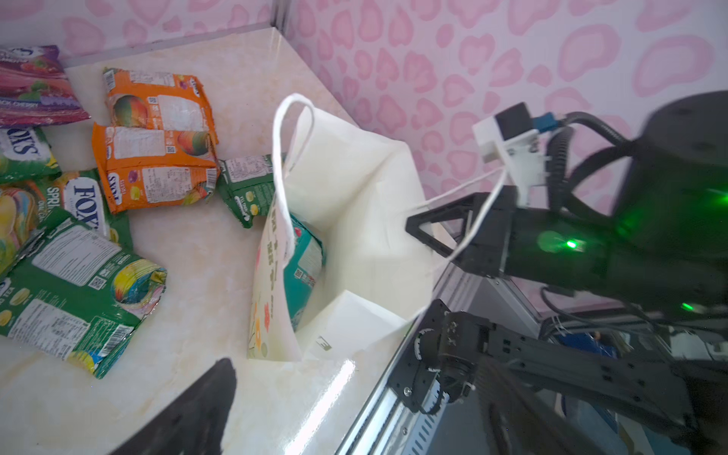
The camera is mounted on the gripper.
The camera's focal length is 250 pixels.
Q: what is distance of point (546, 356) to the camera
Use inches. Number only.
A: 13.4
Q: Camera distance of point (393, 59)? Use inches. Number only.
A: 22.4
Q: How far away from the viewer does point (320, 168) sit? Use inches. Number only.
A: 12.5
